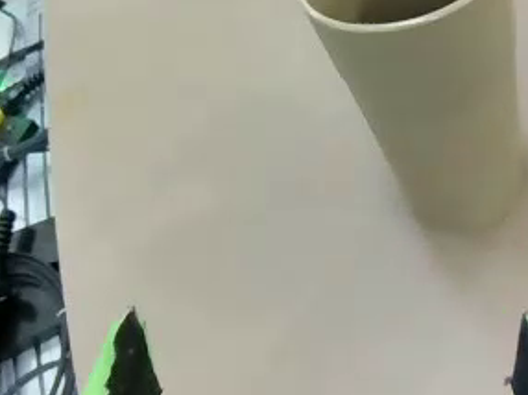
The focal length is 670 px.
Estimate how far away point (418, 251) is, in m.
0.355
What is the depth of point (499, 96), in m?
0.279
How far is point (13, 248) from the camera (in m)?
0.631
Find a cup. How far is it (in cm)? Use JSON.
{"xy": [418, 61], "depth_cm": 24.5}
